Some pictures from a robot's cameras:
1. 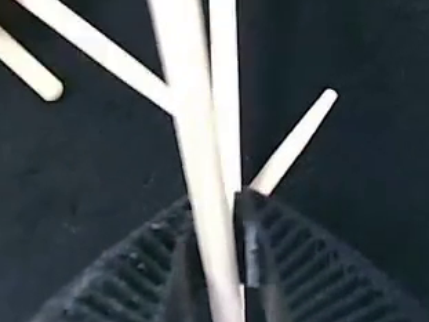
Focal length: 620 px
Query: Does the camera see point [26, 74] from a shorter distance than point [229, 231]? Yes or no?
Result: no
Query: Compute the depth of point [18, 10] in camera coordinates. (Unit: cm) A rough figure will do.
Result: 15
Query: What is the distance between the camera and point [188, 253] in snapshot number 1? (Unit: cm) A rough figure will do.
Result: 12
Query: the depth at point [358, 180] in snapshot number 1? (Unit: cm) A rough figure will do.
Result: 17
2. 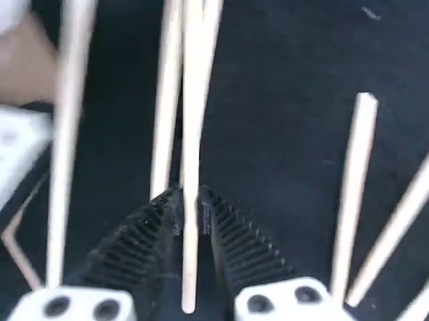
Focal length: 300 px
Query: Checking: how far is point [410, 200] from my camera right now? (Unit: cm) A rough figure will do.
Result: 13
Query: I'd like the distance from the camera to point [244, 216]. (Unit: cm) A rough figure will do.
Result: 11
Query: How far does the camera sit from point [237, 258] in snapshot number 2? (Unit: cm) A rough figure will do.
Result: 9
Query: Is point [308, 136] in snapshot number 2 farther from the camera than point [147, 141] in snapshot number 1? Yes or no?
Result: no
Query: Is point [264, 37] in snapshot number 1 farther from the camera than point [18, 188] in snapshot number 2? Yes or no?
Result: yes
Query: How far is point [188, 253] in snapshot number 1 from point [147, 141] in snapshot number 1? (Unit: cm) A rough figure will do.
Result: 5
